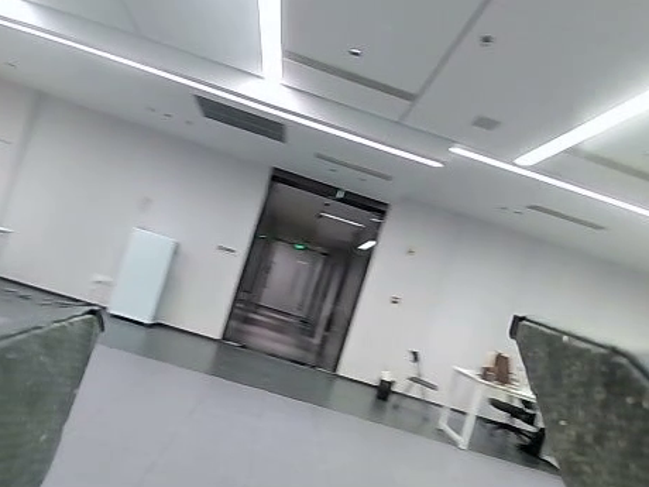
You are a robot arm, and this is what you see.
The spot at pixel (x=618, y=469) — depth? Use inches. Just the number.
2.4
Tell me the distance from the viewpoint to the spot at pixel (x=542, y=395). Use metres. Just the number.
0.083
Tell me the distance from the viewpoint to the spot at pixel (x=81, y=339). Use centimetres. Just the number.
8.4
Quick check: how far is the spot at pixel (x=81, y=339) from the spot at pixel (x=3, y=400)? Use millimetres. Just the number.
24
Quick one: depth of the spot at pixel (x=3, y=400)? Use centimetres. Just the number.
6.0
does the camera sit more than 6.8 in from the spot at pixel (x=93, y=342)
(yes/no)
no
